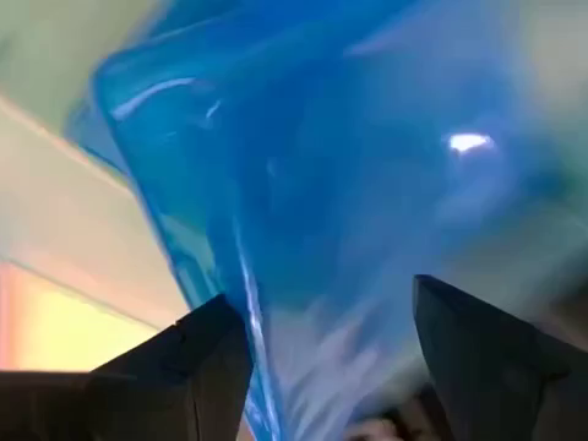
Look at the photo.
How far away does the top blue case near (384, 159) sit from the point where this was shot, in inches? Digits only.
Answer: 8
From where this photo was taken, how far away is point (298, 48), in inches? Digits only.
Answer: 7
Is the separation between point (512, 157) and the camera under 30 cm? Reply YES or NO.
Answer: YES
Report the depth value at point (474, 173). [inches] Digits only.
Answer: 9
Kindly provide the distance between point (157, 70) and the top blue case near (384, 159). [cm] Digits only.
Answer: 12
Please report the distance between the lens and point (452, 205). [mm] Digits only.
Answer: 239
